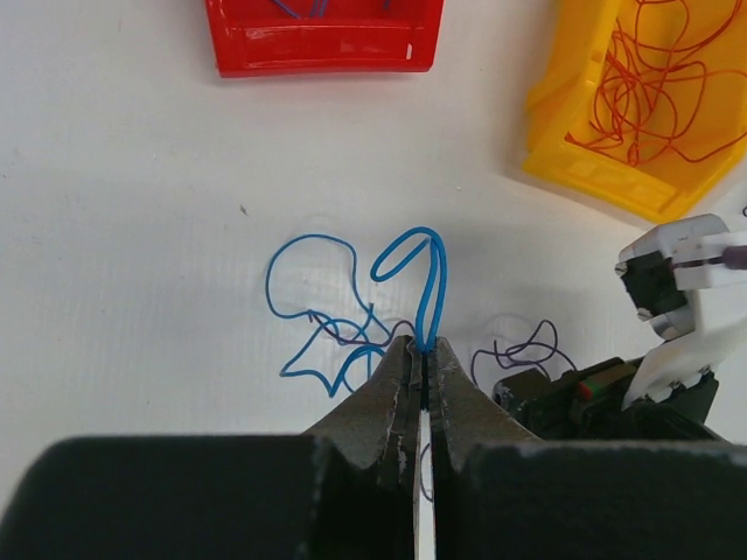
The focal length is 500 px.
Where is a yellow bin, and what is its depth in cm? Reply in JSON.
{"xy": [656, 189], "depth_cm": 33.1}
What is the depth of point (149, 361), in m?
0.284
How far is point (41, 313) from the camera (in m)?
0.269
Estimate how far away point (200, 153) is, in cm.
29.2
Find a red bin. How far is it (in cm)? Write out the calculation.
Pixel: (274, 35)
Edges: (213, 39), (437, 39)
Span in pixels = 437 − 213 = 224 px
Actual span ≈ 11.8 cm
Depth = focal length × actual span ÷ span in pixels = 500 × 11.8 ÷ 224 = 26.3 cm
